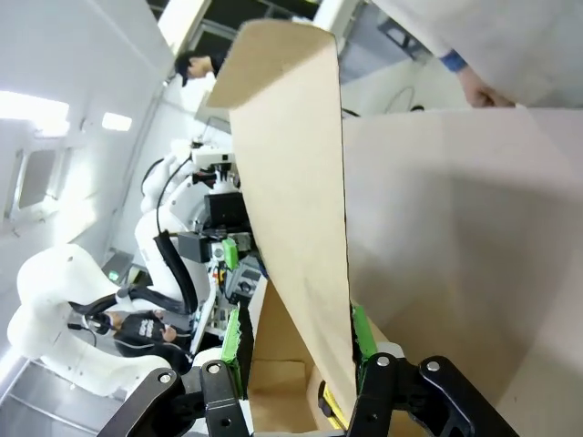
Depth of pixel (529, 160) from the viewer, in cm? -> 21.6
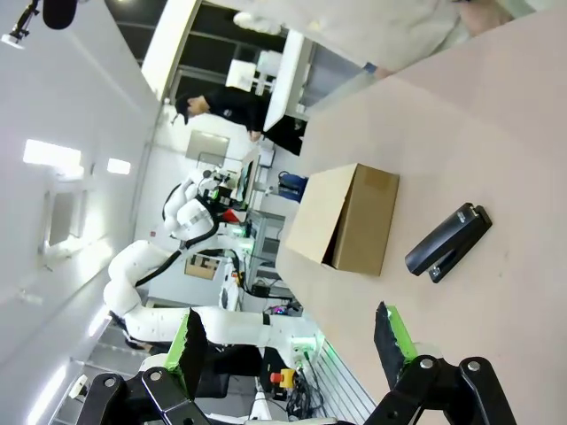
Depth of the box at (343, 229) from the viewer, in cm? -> 53.1
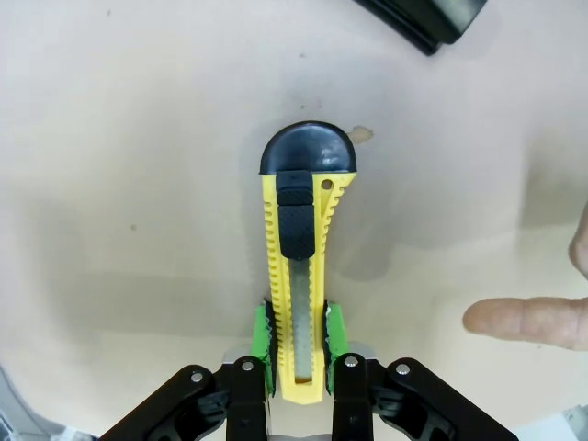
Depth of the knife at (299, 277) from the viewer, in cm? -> 12.9
